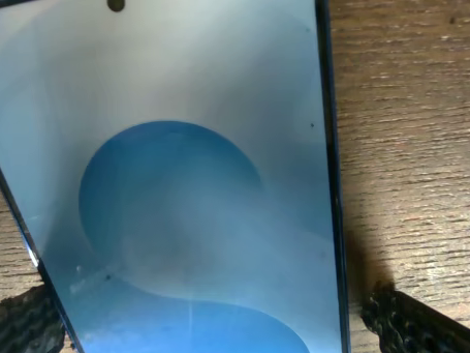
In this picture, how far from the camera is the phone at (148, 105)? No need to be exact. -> ~0.08 metres.
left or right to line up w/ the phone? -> Left.
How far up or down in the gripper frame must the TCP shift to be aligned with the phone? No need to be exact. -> 0.06 metres up.
